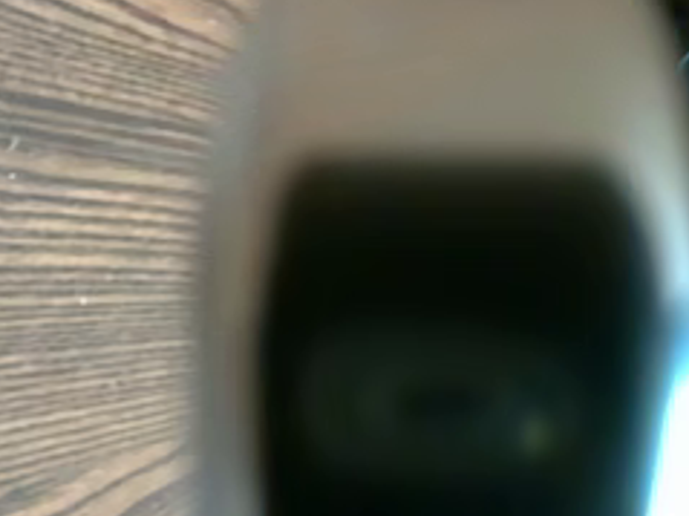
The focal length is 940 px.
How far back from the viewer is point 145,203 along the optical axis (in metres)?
0.233

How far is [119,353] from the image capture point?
0.243 meters

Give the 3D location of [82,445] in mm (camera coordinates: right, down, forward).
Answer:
(-65, 48, 240)

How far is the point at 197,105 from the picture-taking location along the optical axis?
23.9 centimetres

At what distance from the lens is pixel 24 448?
8.76 inches

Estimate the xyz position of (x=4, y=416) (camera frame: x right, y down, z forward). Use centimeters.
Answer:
(-7.5, 3.6, 21.4)

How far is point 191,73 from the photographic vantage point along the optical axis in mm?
233

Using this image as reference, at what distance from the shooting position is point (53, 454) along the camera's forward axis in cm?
23.3

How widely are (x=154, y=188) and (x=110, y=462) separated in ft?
0.248

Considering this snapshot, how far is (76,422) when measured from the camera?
0.237 metres

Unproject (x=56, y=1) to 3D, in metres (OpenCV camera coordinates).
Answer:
(-0.054, -0.049, 0.192)

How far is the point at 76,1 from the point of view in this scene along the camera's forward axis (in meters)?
0.196

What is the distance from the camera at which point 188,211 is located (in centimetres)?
24.9
